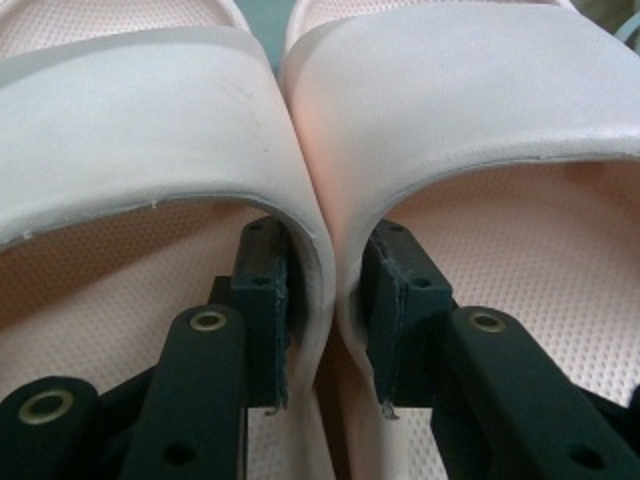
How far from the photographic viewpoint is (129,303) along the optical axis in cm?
13.5

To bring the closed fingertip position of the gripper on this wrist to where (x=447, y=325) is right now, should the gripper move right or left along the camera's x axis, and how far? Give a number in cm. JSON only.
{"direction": "right", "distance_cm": 2.2}

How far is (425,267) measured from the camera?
84mm

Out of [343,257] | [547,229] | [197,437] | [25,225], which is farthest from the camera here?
[547,229]

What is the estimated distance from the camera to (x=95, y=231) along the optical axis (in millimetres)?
145

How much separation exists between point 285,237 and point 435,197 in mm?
90

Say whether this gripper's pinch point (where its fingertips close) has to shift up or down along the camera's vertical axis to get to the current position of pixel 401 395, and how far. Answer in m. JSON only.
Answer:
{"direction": "down", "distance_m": 0.021}

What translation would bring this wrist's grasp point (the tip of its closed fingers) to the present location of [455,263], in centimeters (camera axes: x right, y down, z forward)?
(4.7, 0.0, 4.3)

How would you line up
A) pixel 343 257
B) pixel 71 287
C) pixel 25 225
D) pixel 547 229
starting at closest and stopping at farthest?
pixel 25 225 → pixel 343 257 → pixel 71 287 → pixel 547 229

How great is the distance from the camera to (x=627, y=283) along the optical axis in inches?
5.75

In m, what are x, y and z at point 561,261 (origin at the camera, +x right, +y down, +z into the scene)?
(0.082, 0.007, 0.156)

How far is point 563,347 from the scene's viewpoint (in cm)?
13.6

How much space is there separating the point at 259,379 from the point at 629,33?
21.5cm

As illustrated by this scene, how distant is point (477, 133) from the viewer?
9.3 centimetres

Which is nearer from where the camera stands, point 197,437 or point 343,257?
point 197,437

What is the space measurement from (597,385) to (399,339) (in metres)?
0.08

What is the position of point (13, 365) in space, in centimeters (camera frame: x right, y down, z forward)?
(-8.7, 3.5, 11.5)

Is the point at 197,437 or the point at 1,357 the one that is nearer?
the point at 197,437

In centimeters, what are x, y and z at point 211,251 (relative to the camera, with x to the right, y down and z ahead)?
(-3.9, 0.4, 15.3)

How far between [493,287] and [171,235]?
113mm

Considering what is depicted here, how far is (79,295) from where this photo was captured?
136 mm

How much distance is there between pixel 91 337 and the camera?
0.410 ft

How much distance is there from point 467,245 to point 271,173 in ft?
0.32

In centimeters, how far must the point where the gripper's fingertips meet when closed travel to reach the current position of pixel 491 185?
9.2

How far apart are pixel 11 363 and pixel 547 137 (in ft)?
0.48

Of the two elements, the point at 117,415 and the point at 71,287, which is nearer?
the point at 117,415

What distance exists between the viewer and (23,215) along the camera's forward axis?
7.4 cm
